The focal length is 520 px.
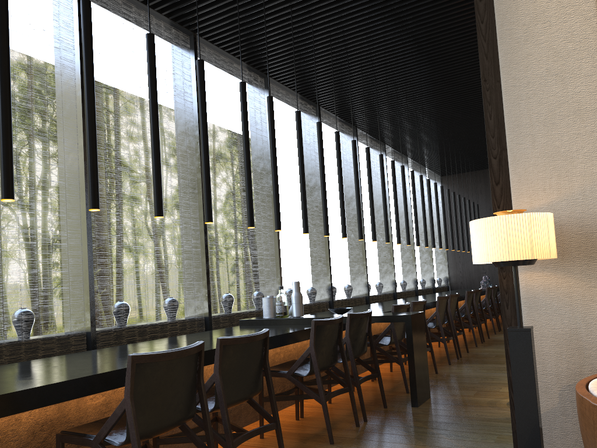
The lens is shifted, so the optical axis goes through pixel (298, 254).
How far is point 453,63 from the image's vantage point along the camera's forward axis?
707 centimetres

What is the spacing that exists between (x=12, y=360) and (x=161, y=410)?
2.07m

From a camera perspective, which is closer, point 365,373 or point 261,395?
point 261,395

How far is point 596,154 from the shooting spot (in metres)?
2.57

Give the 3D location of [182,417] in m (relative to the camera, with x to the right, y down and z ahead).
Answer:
(-0.54, 0.77, 2.42)

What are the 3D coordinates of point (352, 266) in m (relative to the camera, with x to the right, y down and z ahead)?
(0.95, 0.21, 9.10)

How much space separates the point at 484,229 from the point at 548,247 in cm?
28

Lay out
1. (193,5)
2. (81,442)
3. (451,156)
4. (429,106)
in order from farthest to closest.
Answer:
1. (451,156)
2. (429,106)
3. (193,5)
4. (81,442)

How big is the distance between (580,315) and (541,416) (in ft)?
1.85

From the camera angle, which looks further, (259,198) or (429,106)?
(429,106)

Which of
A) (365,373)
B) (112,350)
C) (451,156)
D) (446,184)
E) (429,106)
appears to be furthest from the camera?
(446,184)

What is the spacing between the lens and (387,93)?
26.2ft

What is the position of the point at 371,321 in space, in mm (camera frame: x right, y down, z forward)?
(622, 570, 4385)

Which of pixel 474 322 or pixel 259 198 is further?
pixel 474 322

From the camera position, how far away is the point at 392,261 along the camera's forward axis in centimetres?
1080

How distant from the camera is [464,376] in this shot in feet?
17.8

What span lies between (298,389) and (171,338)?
112 centimetres

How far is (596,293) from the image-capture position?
2557mm

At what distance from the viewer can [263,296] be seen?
667 cm

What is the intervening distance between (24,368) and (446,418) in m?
2.87

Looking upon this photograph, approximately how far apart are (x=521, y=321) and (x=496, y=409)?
1.87 metres

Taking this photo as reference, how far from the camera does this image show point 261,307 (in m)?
6.56

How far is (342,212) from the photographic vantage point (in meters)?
6.00
